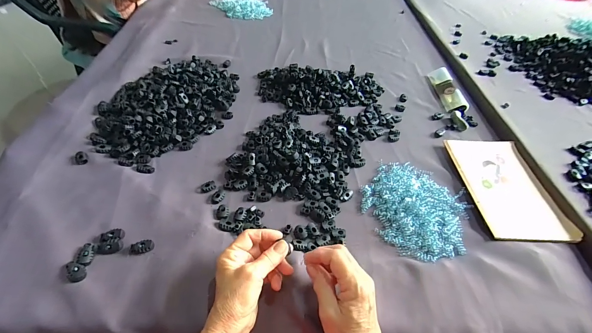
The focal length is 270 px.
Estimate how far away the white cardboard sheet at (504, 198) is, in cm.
47.8
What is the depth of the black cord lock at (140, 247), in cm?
35.1
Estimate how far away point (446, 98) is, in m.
0.62
